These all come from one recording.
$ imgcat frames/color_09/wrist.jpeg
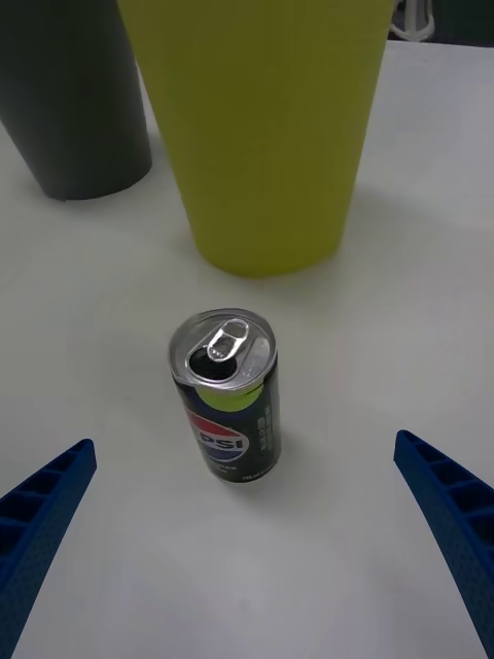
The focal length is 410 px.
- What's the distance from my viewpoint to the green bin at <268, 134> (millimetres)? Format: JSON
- {"estimate_mm": 269}
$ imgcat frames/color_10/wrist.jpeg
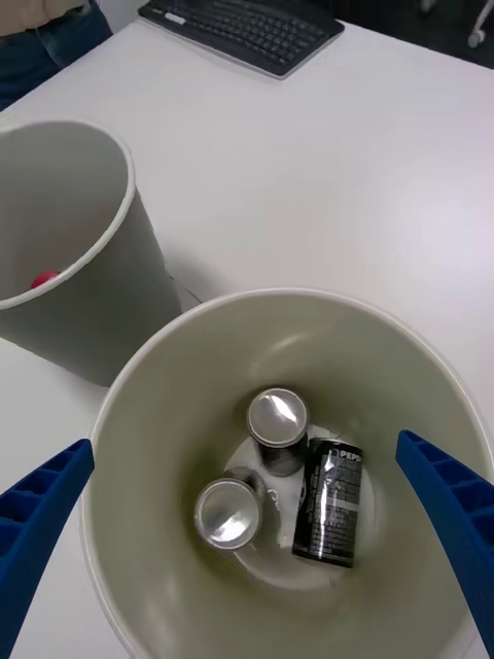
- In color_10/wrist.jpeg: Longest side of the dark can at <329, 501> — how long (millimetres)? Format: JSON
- {"estimate_mm": 99}
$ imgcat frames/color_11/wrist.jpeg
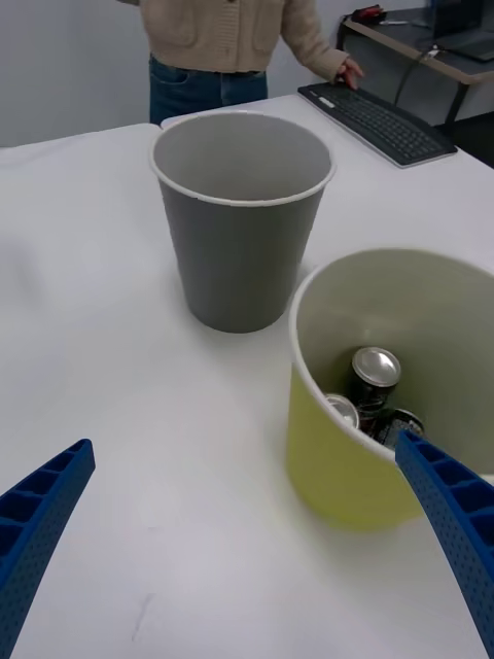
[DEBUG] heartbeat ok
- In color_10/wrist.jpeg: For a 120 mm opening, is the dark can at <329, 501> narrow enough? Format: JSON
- {"estimate": true}
